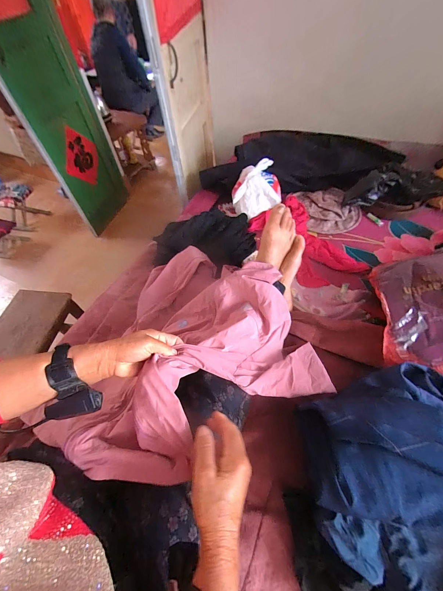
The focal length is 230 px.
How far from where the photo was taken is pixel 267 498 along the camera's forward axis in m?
0.403

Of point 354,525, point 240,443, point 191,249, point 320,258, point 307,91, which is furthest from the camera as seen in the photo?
point 307,91

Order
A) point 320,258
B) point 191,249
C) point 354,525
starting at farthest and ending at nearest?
1. point 320,258
2. point 191,249
3. point 354,525

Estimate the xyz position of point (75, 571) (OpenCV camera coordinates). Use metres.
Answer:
(-0.152, 0.289, 0.212)

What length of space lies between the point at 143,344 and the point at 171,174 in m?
2.665

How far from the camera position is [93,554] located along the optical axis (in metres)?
0.228

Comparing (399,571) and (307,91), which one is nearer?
(399,571)

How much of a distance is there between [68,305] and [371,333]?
1102 mm

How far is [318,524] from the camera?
0.361 metres

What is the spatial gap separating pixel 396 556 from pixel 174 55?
1.381m

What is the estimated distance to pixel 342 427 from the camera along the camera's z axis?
0.366 metres

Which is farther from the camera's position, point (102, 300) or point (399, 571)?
point (102, 300)

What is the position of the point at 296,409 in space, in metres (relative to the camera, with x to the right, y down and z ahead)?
(0.158, 0.249, 0.472)

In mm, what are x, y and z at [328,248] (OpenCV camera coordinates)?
(364, -147, 825)

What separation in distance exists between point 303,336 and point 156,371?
405mm

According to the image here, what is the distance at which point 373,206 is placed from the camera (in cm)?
91.1

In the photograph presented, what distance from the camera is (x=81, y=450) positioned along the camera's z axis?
0.331 meters

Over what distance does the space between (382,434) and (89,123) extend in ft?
8.325

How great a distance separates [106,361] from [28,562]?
21.5 centimetres

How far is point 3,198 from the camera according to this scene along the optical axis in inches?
78.50

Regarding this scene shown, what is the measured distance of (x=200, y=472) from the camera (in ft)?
0.821

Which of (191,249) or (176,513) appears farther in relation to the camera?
(191,249)

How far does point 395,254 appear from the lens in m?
0.811
